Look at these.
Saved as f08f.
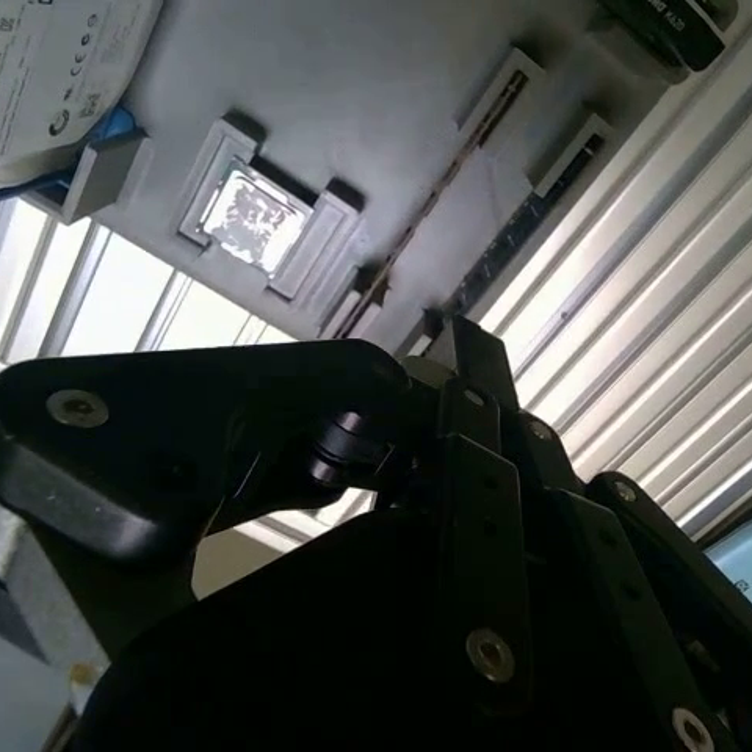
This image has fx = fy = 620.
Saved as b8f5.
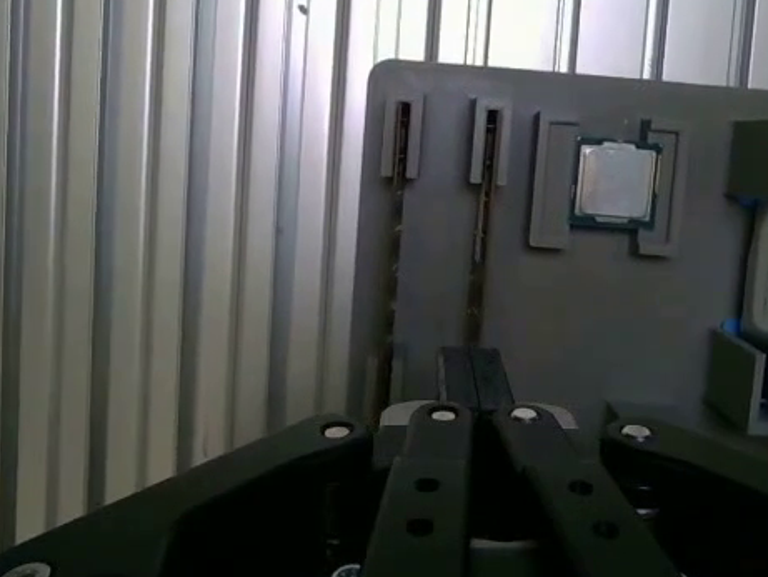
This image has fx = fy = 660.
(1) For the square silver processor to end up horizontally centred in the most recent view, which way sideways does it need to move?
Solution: left
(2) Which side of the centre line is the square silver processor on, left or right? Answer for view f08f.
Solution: left
